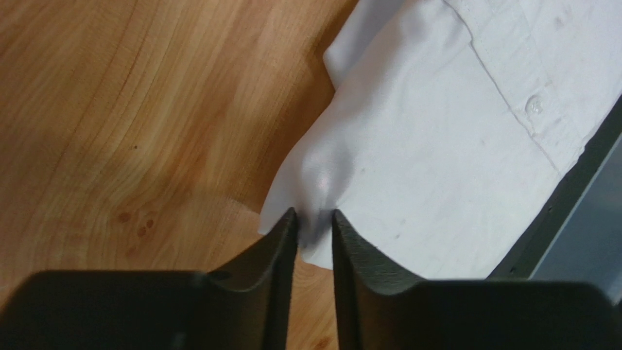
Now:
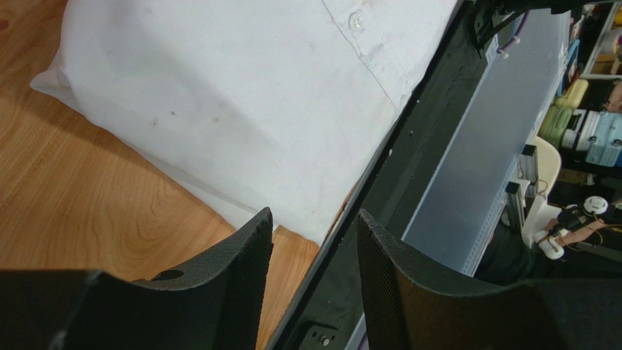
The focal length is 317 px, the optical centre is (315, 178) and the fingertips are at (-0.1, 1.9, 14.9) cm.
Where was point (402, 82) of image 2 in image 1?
[575, 150]
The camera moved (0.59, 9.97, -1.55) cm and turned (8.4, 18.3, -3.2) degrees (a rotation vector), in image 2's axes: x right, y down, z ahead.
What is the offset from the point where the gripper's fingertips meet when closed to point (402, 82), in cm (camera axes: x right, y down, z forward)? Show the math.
Same point in image 1: (575, 150)
Lens distortion: small
Corrected for the turn = (575, 150) rotated by (-8.4, -18.3, 3.2) degrees = (437, 207)
Disparity in y = 207 - 82 = 125 px
Pixels from centre = 207 - 178 = 29 px
Depth = (focal length * move down - pixels from centre * move ahead) / disparity = (317 * 9.97 - 29 * (-1.55)) / 125 = (3160.49 - (-44.95)) / 125 = 3205.44 / 125 = 25.6 cm
Right of the camera = (x - centre x) * depth / focal length = (402 - 315) * 25.6 / 317 = 7.0 cm
Down from the camera = (y - centre y) * depth / focal length = (82 - 178) * 25.6 / 317 = -7.8 cm
Offset = (right, down, depth) - fingertips = (7.0, -7.8, 25.6) - (-0.1, 1.9, 14.9) = (7.1, -9.7, 10.7) cm
Between the fingers? no
